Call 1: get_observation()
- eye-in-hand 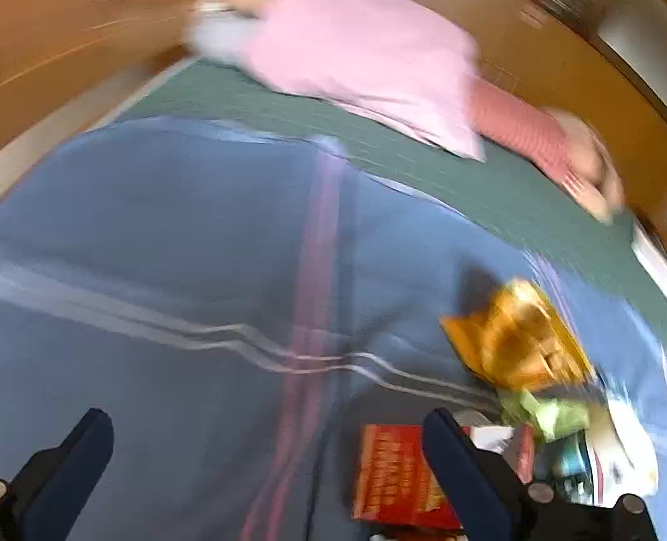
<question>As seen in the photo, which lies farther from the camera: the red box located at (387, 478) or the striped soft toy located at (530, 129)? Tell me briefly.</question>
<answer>Farther: the striped soft toy</answer>
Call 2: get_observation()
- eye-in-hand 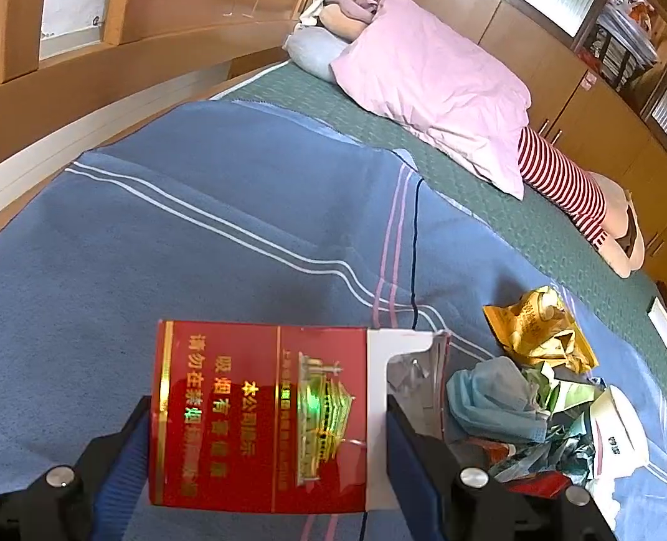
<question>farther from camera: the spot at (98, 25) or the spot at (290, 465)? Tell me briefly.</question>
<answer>The spot at (98, 25) lies farther out.</answer>
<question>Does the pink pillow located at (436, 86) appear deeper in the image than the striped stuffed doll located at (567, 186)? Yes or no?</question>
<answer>no</answer>
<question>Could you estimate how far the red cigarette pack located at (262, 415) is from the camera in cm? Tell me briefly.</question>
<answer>Approximately 9.8cm.</answer>
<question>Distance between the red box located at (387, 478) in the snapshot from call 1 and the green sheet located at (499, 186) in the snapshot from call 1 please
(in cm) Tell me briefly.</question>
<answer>My estimate is 62.1cm.</answer>
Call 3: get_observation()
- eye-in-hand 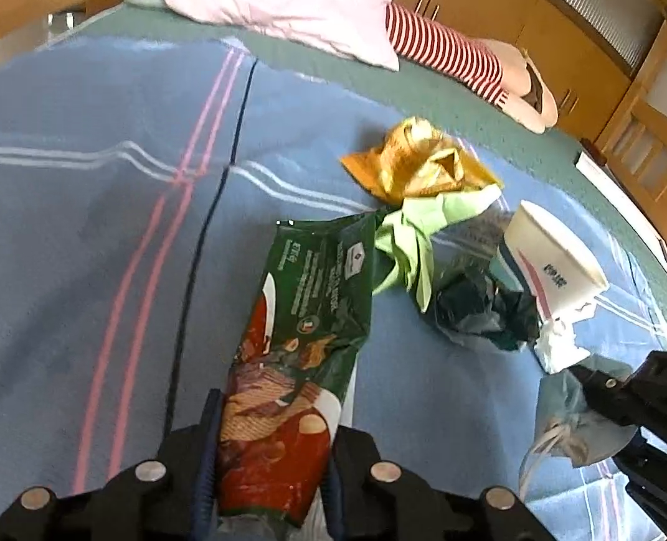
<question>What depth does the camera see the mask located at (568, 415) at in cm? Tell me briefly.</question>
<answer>About 15.2cm from the camera.</answer>
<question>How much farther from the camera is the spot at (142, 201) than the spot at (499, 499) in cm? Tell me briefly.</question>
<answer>Roughly 14.9cm.</answer>
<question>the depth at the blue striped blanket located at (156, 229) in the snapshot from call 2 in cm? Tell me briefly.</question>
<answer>Depth: 26.9cm.</answer>
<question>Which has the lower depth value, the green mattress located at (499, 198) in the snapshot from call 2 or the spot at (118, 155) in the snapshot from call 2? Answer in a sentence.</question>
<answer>The spot at (118, 155) in the snapshot from call 2 is closest.</answer>
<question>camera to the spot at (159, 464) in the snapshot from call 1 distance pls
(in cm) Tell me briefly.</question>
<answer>Around 16.7cm.</answer>
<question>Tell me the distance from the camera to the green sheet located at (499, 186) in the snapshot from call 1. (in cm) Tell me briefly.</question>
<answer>About 66.5cm.</answer>
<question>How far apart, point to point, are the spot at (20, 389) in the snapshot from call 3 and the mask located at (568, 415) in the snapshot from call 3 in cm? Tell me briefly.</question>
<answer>Estimated: 25.3cm.</answer>
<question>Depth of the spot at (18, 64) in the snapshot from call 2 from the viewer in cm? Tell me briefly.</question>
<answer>It's roughly 17.5cm from the lens.</answer>
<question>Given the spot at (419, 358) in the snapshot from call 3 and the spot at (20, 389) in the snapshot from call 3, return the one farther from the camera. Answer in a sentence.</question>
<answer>The spot at (419, 358) in the snapshot from call 3 is further.</answer>
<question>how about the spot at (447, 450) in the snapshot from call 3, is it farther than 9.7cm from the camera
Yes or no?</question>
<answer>yes</answer>
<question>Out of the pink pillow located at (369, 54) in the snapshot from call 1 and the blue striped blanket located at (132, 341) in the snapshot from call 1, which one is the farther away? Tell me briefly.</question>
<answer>My answer is the pink pillow.</answer>
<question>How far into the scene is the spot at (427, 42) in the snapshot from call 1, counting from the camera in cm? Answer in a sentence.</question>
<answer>The camera is 69.0cm from the spot at (427, 42) in the snapshot from call 1.</answer>
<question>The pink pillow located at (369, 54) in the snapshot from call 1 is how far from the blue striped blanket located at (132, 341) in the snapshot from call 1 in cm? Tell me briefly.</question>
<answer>Around 62.6cm.</answer>
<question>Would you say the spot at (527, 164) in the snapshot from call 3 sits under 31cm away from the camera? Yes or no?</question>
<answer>no</answer>
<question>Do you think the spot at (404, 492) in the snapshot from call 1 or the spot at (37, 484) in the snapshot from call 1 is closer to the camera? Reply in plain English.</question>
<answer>Going with the spot at (37, 484) in the snapshot from call 1.</answer>
